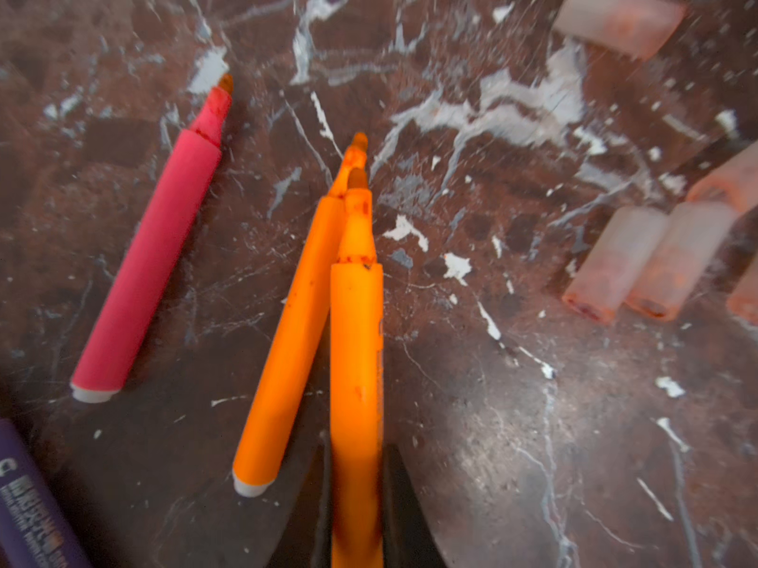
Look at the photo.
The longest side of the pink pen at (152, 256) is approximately 12 centimetres.
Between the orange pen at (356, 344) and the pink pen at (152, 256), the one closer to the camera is the orange pen.
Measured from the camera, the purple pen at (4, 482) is 11 centimetres away.
